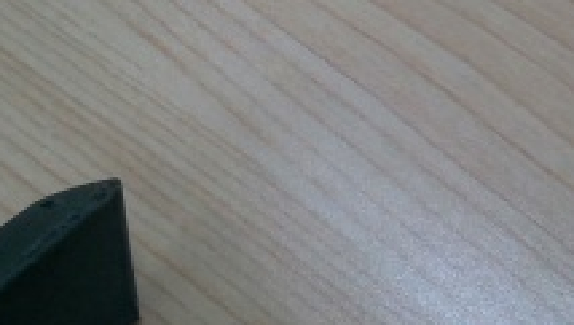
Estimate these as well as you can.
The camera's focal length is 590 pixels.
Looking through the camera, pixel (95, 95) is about 12.3 cm away.
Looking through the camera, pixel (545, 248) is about 9.7 cm away.
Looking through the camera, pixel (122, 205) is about 8.5 cm away.
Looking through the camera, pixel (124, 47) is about 12.8 cm away.
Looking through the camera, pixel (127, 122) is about 11.9 cm away.
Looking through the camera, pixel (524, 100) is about 11.0 cm away.
